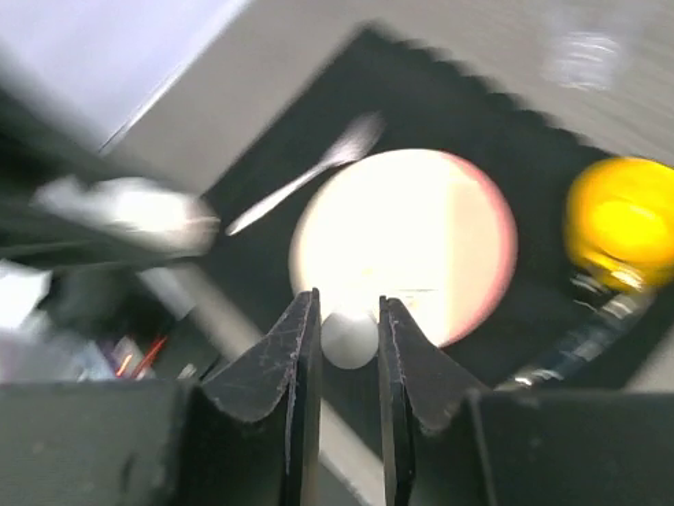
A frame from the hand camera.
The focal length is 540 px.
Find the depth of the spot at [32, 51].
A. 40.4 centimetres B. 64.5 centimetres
B.
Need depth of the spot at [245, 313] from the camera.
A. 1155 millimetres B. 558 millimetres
B.
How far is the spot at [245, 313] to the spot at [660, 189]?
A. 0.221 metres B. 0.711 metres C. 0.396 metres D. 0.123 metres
C.
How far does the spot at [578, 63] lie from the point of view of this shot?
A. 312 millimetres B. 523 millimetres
B.
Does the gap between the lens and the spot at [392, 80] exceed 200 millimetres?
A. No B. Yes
B.
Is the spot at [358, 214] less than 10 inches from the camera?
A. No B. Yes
A.
